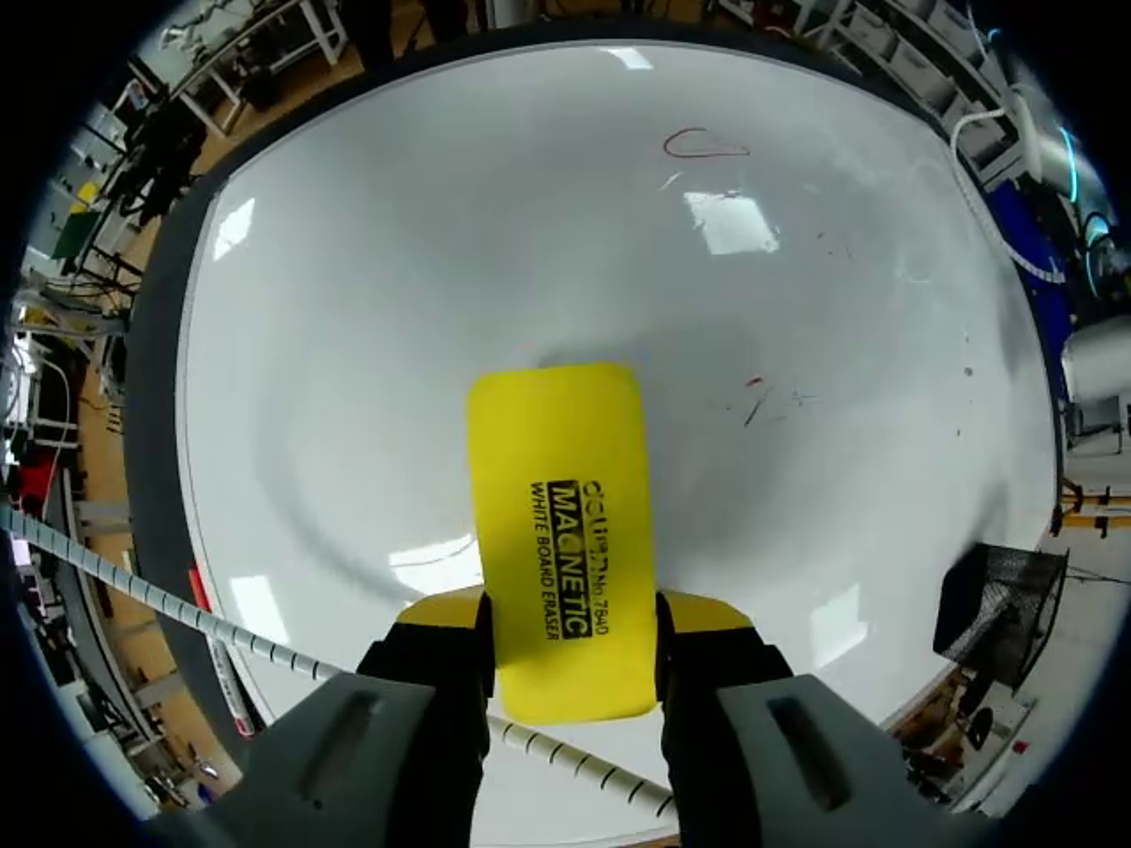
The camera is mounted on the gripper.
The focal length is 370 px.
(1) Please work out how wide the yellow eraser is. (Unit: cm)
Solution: 4.6
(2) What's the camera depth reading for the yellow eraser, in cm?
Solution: 9.7
